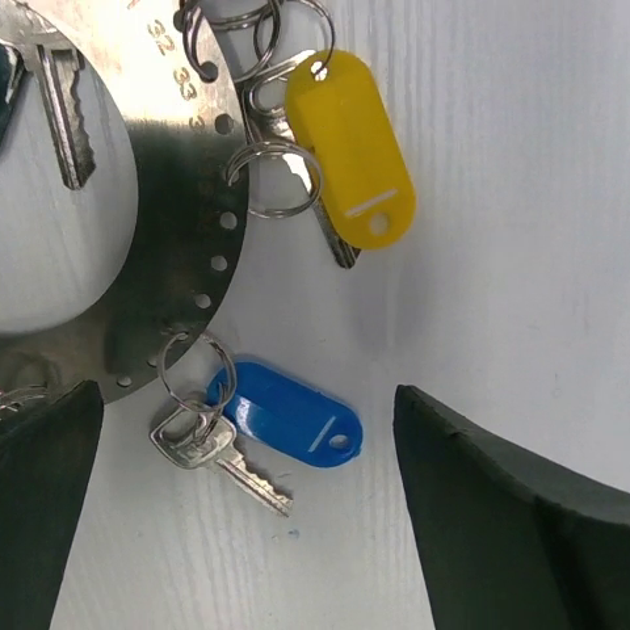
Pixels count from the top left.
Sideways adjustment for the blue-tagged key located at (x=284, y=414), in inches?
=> right 0.4 in
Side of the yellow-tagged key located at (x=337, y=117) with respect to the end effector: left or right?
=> right
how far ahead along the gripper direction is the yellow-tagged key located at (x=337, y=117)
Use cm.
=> approx. 4.1 cm
